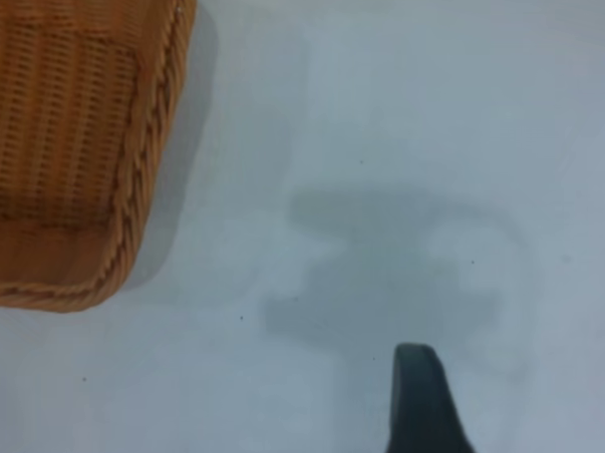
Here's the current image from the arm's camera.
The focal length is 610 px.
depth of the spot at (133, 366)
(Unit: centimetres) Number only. 40.3
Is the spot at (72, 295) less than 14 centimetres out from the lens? No.
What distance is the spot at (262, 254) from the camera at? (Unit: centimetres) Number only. 41.0
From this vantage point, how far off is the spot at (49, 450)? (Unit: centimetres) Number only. 39.8
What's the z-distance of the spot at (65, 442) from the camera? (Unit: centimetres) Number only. 39.9
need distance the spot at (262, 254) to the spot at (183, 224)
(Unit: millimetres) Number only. 56
